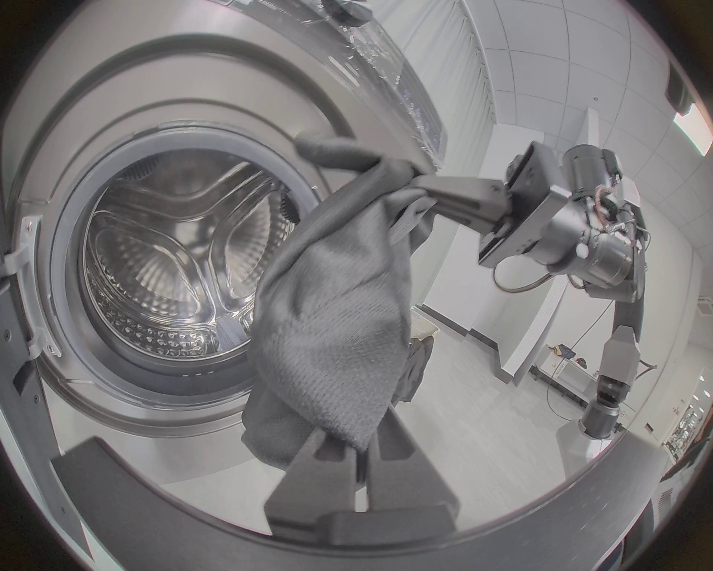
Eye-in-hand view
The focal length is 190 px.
[request] What's the distance to pixel column 433, row 267 from the camera position?
[reply] 84.1 inches.
[request] How far is pixel column 256, row 222 from me, looking through this camera?
[reply] 17.3 inches.
[request] Give me the range from the camera to pixel column 488, row 367.
[reply] 61.5 inches.
[request] Depth of pixel column 489, row 390 from the viewer?
[reply] 45.5 inches.
[request] When you look at this picture and think about how far things are from the camera, which would you say is nearer, pixel column 235, row 361 or pixel column 202, row 305?
[reply] Pixel column 235, row 361.
[request] What's the z-distance of pixel column 264, row 209 from the camera?
[reply] 17.4 inches.
[request] how far is it pixel column 264, row 209 to pixel column 433, row 267
[reply] 80.0 inches.
